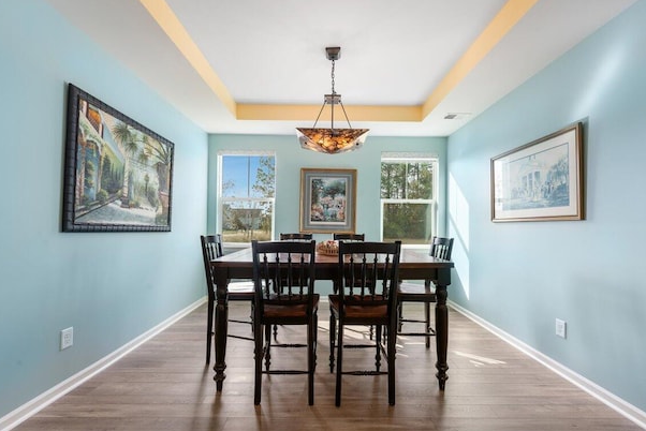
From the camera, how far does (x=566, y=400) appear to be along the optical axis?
6.73 feet

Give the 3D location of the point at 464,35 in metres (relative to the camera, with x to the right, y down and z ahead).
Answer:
(1.11, -1.41, 2.66)

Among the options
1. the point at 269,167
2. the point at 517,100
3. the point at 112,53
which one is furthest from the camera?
the point at 269,167

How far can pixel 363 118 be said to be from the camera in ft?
13.8

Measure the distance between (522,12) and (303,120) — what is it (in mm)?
2570

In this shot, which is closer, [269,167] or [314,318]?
[314,318]

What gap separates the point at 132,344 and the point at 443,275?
2.58 metres

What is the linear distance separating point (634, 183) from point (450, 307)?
9.67 ft

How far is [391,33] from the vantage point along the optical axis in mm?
2636

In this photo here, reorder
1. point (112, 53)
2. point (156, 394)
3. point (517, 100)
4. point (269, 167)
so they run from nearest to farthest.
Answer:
point (156, 394)
point (112, 53)
point (517, 100)
point (269, 167)

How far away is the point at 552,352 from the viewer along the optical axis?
254 cm

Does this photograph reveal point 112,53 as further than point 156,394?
Yes

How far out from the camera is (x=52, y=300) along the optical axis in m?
2.06

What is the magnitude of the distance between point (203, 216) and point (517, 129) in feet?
12.8

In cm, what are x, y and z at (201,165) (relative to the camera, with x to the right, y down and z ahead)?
(-165, -67, 465)

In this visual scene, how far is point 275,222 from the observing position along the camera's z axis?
4900mm

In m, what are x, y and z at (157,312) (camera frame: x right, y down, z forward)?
(-1.63, 0.96, 3.37)

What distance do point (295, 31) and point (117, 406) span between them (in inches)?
110

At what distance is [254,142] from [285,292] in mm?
2323

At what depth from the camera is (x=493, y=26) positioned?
96.1 inches

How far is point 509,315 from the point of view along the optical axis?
315 centimetres

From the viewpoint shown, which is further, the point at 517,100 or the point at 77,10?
the point at 517,100

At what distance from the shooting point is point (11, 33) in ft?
5.85
